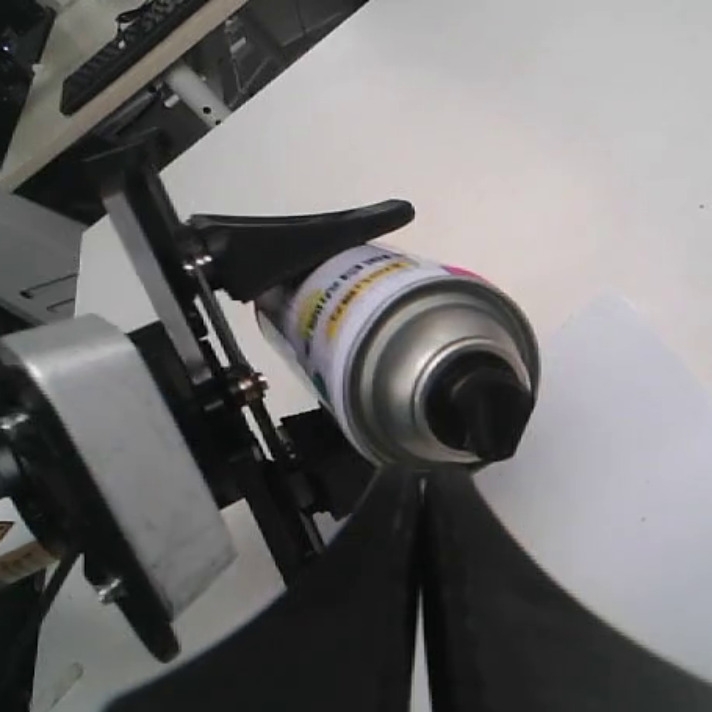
- width (the silver can at x=382, y=313) (millimetres): 59
- estimated depth of the silver can at x=382, y=313 (millimetres): 206
